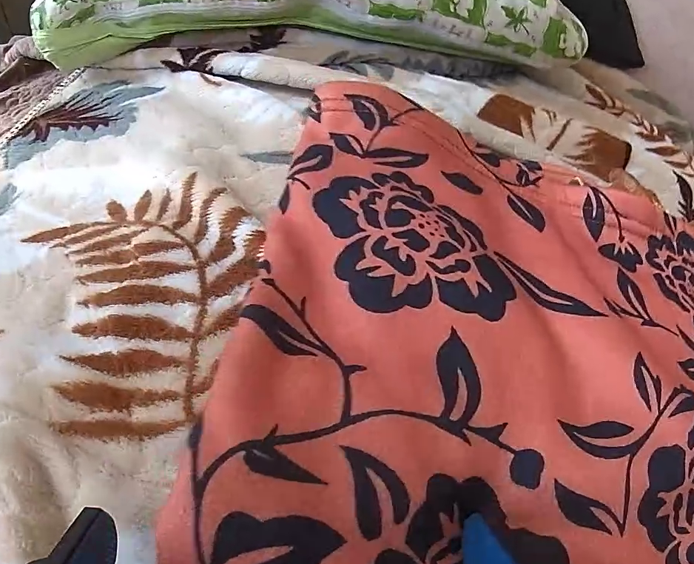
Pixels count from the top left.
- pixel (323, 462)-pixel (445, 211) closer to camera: pixel (323, 462)
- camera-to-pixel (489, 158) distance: 8.9 inches
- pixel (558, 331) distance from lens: 5.9 inches
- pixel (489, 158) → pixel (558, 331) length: 4.4 inches
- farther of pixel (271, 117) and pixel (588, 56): pixel (588, 56)
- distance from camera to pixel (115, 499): 4.5 inches
